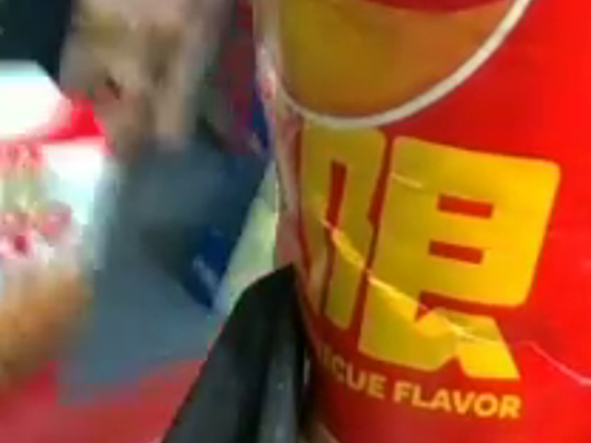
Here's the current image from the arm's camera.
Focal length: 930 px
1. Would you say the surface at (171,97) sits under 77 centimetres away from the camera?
Yes.
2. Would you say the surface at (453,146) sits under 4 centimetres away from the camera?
No.
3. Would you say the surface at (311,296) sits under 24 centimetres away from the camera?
Yes.
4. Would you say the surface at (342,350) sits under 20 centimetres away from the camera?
Yes.
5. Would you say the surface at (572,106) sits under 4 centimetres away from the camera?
No.
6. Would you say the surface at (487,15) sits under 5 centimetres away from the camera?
No.
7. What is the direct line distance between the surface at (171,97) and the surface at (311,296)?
About 46.9 centimetres.
